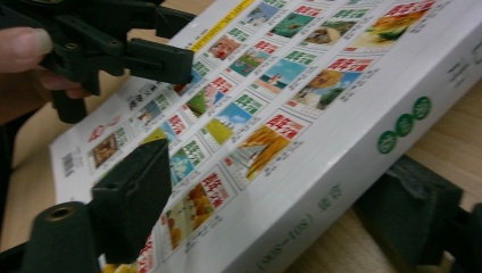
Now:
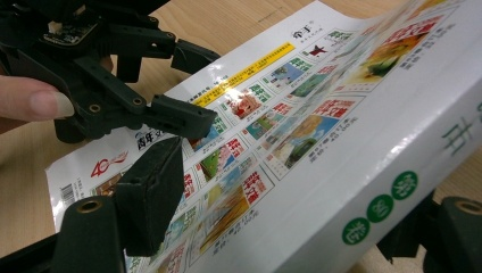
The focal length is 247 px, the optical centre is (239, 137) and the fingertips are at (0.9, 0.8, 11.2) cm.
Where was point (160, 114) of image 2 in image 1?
[138, 56]
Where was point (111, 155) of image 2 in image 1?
[106, 120]
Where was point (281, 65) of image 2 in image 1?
[256, 6]
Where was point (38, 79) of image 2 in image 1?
[21, 27]
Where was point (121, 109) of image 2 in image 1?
[100, 54]
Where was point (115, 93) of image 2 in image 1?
[92, 38]
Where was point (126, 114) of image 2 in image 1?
[106, 57]
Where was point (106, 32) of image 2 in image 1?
[89, 2]
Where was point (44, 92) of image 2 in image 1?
[25, 34]
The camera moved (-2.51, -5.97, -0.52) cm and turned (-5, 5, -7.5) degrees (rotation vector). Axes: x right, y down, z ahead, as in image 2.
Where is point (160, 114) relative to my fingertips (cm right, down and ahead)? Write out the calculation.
Same point in image 1: (138, 56)
Lens distortion: small
Without the rotation = (138, 56) rotated by (5, -5, 7.5) degrees = (122, 12)
Parallax in y = 12 - 114 = -102 px
Pixels from centre = 12 - 137 = -125 px
Depth = (focal length * move down - pixels from centre * move ahead) / parallax = (247 * (-5.97) - (-125) * (-0.52)) / (-102) = (-1474.59 - 65) / (-102) = -1539.59 / (-102) = 15.1 cm
Right of the camera = (x - centre x) * depth / focal length = (160 - 239) * 15.1 / 247 = -4.8 cm
Down from the camera = (y - centre y) * depth / focal length = (114 - 137) * 15.1 / 247 = -1.4 cm
Offset = (right, down, depth) - fingertips = (-4.8, -1.4, 15.1) - (0.9, 0.8, 11.2) = (-5.7, -2.2, 3.9) cm
If I closed now, would that point be between the fingertips? no
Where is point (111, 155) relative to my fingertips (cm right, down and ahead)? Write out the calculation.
Same point in image 1: (106, 120)
Lens distortion: small
Without the rotation = (106, 120) rotated by (5, -5, 7.5) degrees = (80, 77)
Parallax in y = 77 - 155 = -78 px
Pixels from centre = 77 - 137 = -60 px
Depth = (focal length * move down - pixels from centre * move ahead) / parallax = (247 * (-5.97) - (-60) * (-0.52)) / (-78) = (-1474.59 - 31.2) / (-78) = -1505.79 / (-78) = 19.3 cm
Right of the camera = (x - centre x) * depth / focal length = (111 - 239) * 19.3 / 247 = -10.0 cm
Down from the camera = (y - centre y) * depth / focal length = (155 - 137) * 19.3 / 247 = 1.4 cm
Offset = (right, down, depth) - fingertips = (-10.0, 1.4, 19.3) - (0.9, 0.8, 11.2) = (-10.9, 0.6, 8.1) cm
If I closed now, would that point be between the fingertips? no
